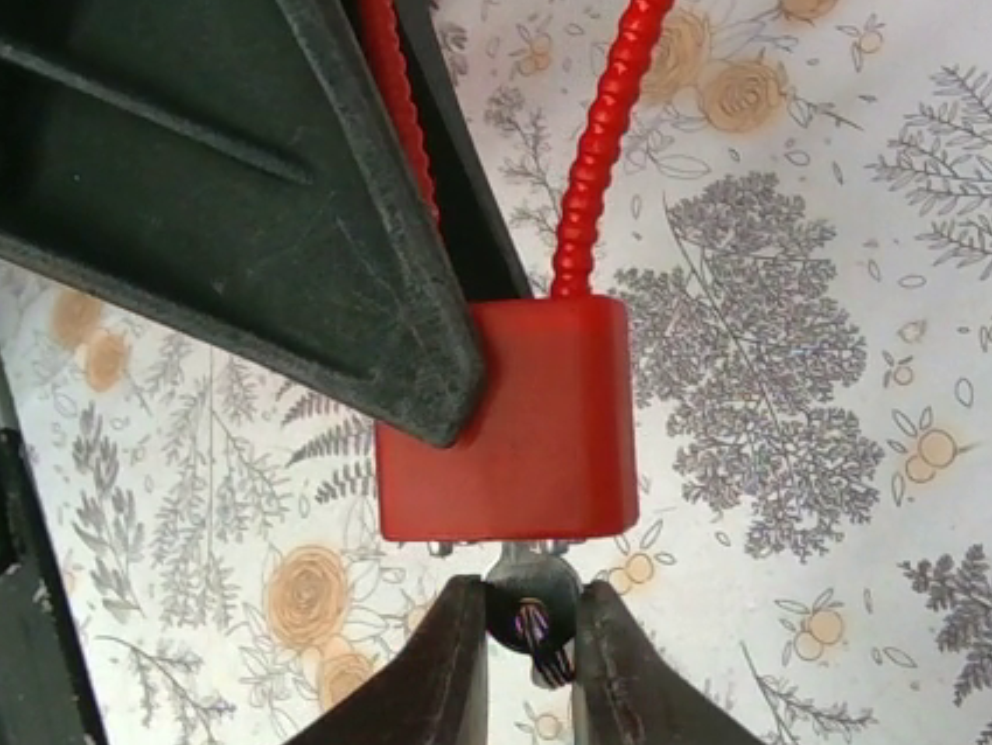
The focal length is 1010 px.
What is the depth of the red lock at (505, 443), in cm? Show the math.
True size ≈ 3.0 cm
Edges: (500, 303), (509, 538)
Apparent size = √((509 − 500)² + (538 − 303)²) = 235 px
Distance = focal length × true size ÷ apparent size = 1010 × 3.0 ÷ 235 = 12.9 cm
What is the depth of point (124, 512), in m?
0.440
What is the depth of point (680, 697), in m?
0.098
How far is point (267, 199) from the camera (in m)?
0.127
